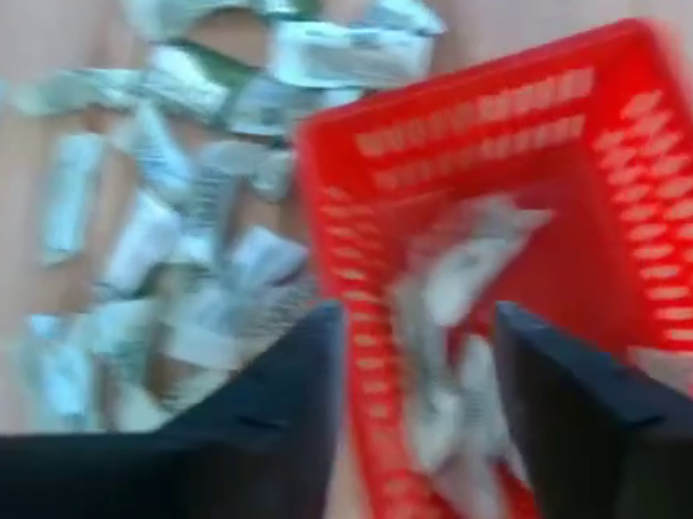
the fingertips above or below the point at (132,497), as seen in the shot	above
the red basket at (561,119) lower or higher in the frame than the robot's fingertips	higher
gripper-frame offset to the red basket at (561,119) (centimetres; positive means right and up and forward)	+5.5, +2.8, +8.9
